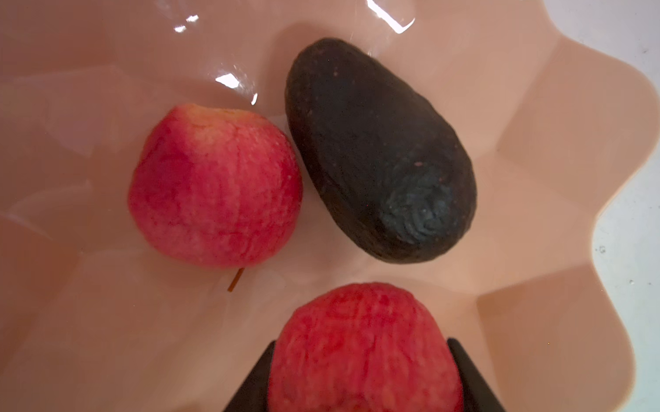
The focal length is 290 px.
distance from camera to the glossy peach scalloped bowl at (x=547, y=209)? Answer in a sentence.
Answer:
The camera is 5 in from the glossy peach scalloped bowl at (x=547, y=209).
For this image, determine the depth of the small red apple at (x=216, y=185). Answer in a sentence.
Answer:
Its depth is about 4 in.
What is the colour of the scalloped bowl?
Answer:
Peach
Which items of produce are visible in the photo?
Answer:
Two apples and an avocado
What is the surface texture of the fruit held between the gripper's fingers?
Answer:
Wrinkled
Give me the depth of the dark avocado at (x=379, y=153). Answer in a sentence.
Answer:
It's roughly 4 in from the lens.
What's the spatial distance between the dark avocado at (x=379, y=153) and the glossy peach scalloped bowl at (x=547, y=209)? Tell me briefly.
Answer:
About 3 in, straight-line.
